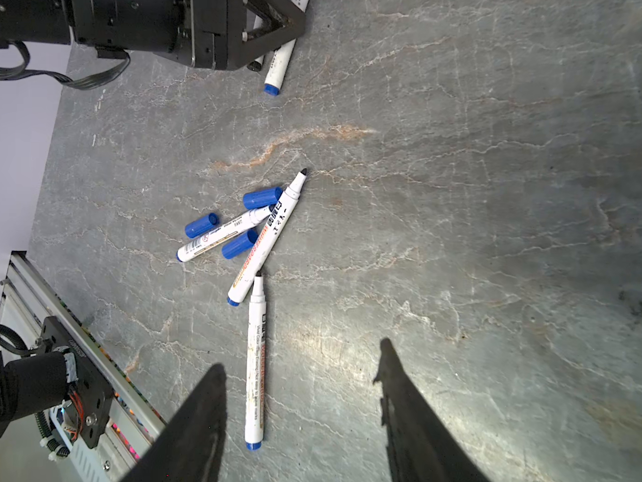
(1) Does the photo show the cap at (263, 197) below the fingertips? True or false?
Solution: False.
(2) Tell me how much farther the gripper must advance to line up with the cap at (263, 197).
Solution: 171 millimeters ahead.
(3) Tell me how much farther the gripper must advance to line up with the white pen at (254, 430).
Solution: 79 millimeters ahead.
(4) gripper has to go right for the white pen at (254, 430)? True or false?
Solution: False
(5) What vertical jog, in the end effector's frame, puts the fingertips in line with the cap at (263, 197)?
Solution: The gripper's vertical error to the cap at (263, 197), expressed in its own frame, is 26 millimeters down.
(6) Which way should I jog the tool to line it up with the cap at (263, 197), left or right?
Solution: My answer: left.
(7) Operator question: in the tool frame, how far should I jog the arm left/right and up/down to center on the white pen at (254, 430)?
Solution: It's 37 millimeters left and 166 millimeters down in the gripper's frame.
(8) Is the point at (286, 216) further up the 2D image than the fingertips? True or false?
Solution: True.
